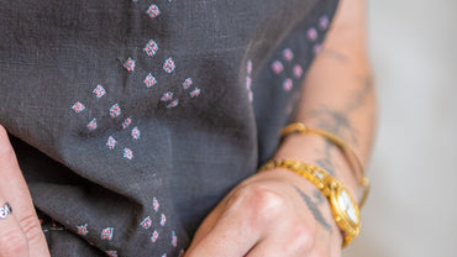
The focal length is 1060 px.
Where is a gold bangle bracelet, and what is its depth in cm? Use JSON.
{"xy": [337, 143], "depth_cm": 64.0}
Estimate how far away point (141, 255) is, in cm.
54.6
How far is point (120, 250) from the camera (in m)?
0.540
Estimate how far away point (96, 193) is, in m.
0.544
